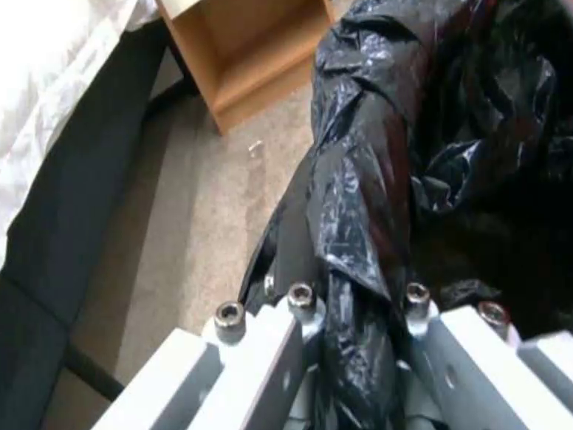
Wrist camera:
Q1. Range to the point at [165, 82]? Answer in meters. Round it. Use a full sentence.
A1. Looking through the camera, the point at [165, 82] is about 1.35 m away.

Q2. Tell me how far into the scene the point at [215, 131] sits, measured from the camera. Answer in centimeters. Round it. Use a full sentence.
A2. The camera sees the point at [215, 131] at a depth of 110 cm.

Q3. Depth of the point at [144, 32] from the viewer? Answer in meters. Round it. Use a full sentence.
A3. The point at [144, 32] is at a depth of 0.98 m.

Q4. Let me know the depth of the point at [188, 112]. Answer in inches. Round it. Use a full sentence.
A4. The point at [188, 112] sits 50 in from the camera.

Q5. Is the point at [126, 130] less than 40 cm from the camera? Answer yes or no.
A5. No.

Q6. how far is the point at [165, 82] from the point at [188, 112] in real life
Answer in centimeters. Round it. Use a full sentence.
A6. The vector from the point at [188, 112] to the point at [165, 82] has a length of 17 cm.

